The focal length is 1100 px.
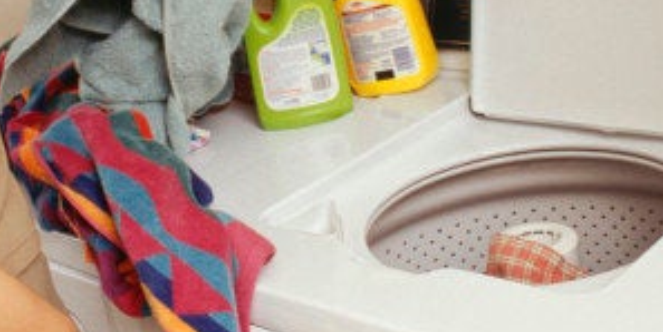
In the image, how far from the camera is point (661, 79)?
67.6 inches

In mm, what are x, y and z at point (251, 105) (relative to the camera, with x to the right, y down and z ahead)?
(-158, -118, 2155)

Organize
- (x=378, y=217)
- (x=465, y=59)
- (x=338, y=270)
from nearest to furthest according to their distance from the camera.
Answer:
(x=338, y=270) < (x=378, y=217) < (x=465, y=59)

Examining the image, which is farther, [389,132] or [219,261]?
[389,132]

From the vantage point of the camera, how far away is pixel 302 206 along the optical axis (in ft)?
5.58

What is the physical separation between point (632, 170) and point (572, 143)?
0.10 metres

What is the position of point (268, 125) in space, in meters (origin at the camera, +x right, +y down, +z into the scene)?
(-0.11, -0.07, 2.01)

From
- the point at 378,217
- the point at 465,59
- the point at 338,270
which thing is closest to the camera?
the point at 338,270

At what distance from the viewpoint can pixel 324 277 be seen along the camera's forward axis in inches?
56.1

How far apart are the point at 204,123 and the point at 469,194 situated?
1.74 feet

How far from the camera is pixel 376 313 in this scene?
132 centimetres

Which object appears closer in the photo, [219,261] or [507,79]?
[219,261]

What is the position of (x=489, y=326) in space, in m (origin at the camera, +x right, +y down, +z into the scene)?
(0.17, 0.18, 1.24)

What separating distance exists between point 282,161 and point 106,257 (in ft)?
1.29

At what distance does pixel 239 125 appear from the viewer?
2.06 metres

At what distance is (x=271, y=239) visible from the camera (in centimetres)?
156

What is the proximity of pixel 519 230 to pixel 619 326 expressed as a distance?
0.66m

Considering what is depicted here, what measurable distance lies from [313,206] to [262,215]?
0.09m

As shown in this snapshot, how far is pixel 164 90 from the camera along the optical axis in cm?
184

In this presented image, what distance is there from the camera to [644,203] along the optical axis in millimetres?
1833

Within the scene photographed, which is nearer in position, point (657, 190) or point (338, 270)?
point (338, 270)

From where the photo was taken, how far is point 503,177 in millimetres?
1919

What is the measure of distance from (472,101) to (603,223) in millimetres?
304
